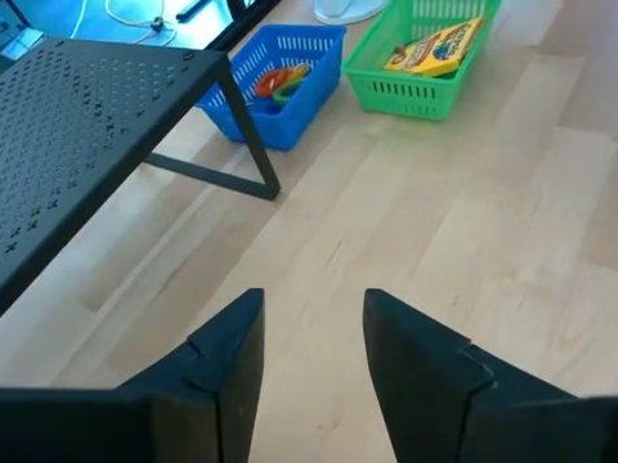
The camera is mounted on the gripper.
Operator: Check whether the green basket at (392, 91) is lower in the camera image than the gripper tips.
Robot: no
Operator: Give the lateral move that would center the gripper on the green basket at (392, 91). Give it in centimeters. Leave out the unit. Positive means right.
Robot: 10.2
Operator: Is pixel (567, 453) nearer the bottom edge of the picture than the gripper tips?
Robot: yes
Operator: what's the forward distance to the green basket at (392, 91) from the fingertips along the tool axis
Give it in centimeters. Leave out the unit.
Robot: 32.7
